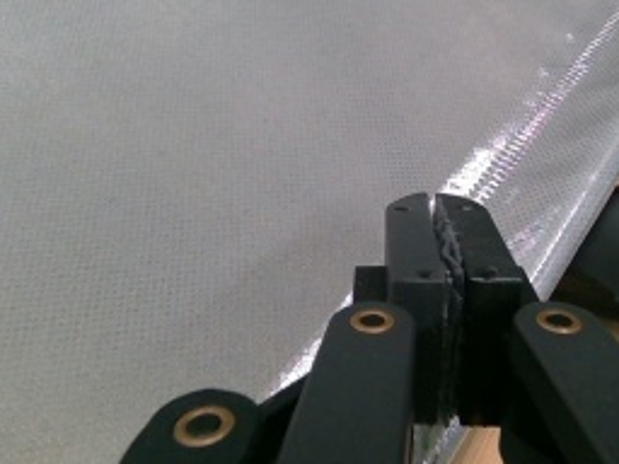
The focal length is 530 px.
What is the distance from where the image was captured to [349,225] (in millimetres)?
169

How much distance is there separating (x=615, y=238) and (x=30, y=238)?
282mm

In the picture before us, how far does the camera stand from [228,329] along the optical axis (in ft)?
0.476

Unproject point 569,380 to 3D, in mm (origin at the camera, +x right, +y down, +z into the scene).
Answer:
(31, 18, 59)

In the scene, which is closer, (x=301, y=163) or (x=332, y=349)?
(x=332, y=349)

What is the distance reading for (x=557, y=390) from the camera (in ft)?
0.189

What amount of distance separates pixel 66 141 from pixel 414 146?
11.3cm

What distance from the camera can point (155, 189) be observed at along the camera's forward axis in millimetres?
170

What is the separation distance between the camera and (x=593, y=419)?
0.172ft

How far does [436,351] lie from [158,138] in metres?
0.128

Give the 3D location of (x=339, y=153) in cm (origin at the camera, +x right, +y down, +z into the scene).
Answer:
(1.1, -2.7, 18.1)

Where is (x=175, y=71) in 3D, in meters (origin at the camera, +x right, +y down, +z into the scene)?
(-0.046, -0.056, 0.190)

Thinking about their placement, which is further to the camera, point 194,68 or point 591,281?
point 591,281

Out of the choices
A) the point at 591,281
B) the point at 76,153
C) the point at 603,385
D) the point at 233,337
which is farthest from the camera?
the point at 591,281

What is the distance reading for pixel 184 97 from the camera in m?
0.186

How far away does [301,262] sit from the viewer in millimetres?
162

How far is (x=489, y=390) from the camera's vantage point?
8.3cm

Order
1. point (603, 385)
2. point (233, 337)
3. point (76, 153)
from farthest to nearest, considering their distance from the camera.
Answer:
point (76, 153), point (233, 337), point (603, 385)

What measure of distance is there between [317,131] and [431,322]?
4.54 inches

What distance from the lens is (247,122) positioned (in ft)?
0.603

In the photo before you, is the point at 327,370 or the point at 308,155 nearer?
the point at 327,370

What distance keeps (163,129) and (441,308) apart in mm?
128

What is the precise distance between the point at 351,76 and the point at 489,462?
21.1cm
